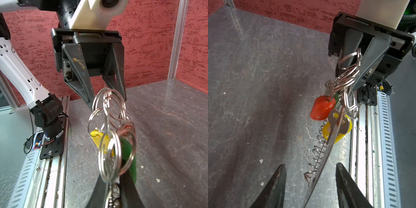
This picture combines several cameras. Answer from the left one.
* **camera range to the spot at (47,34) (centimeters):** 58.4
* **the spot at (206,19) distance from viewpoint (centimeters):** 52.4
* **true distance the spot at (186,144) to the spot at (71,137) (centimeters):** 40.2
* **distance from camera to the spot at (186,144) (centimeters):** 36.0
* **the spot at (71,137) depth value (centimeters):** 46.1
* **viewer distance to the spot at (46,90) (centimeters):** 41.1
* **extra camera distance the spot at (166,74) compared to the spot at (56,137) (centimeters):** 37.5
